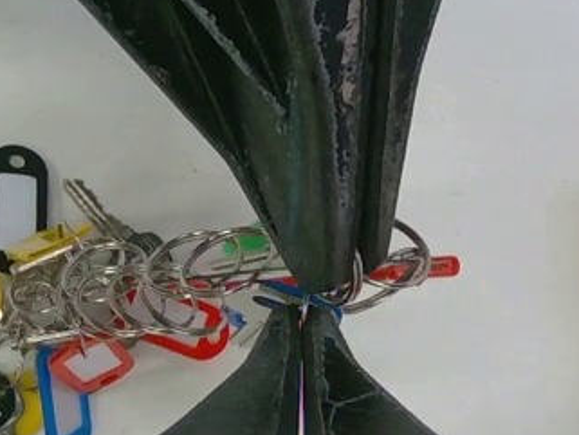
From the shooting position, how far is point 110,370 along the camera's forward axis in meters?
0.24

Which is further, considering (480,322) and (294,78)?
(480,322)

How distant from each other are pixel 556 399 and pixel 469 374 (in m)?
0.06

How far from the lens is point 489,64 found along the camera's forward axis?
377 millimetres

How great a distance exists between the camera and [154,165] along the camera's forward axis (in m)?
0.28

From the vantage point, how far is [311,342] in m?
0.12

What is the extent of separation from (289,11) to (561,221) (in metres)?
0.33

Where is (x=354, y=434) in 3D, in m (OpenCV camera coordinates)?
(0.007, 0.025, 0.080)

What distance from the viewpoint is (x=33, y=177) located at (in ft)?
0.85

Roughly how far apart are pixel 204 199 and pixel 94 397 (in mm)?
88

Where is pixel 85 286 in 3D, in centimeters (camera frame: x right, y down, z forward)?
(-6.9, 2.3, 24.0)

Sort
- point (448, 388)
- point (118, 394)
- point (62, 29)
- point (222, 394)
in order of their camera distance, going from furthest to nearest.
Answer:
point (448, 388)
point (62, 29)
point (118, 394)
point (222, 394)

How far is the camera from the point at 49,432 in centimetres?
23.6

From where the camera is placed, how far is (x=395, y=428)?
82mm

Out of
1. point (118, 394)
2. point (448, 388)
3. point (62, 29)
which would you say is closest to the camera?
point (118, 394)

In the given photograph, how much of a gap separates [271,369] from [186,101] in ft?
0.16

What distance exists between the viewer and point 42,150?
0.27 metres

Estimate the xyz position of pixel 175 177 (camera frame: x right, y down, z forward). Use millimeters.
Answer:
(-46, -16, 286)

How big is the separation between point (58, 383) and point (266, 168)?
0.500 feet

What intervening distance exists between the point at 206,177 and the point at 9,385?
0.11 m

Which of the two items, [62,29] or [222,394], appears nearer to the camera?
[222,394]

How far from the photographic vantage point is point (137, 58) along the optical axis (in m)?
0.12
